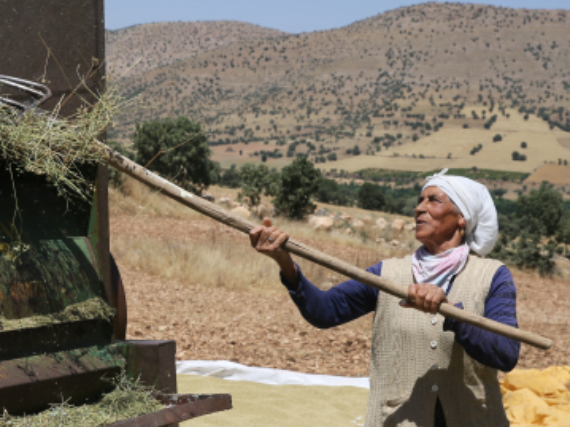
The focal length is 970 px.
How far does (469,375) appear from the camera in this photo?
3.35 m

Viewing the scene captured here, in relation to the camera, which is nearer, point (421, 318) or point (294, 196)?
point (421, 318)

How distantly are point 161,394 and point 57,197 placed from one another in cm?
84

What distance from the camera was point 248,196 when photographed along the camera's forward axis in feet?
91.7

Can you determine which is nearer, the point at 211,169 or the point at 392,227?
the point at 392,227

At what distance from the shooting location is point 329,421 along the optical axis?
7162 mm

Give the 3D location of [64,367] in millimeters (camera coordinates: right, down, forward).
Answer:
(-799, 560, 3427)

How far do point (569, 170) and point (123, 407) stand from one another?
80.6m

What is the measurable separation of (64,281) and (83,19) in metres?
1.00

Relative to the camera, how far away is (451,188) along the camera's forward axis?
3.50 meters

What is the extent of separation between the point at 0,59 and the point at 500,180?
234 feet

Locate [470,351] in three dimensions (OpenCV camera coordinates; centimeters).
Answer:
(60, 45, 322)

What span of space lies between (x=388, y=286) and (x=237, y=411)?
167 inches

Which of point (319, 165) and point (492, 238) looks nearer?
point (492, 238)

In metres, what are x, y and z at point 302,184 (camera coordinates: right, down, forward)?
(0.48, -0.82, 28.15)

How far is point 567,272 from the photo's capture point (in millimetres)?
25547

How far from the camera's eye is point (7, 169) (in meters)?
3.40

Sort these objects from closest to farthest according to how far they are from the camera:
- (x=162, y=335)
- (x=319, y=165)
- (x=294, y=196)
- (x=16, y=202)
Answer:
(x=16, y=202), (x=162, y=335), (x=294, y=196), (x=319, y=165)

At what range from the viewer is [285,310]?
475 inches

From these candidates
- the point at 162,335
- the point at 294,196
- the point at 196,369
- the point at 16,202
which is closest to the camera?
the point at 16,202

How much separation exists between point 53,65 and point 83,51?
0.68 ft

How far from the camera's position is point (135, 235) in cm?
1739

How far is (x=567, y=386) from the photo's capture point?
8.03 meters
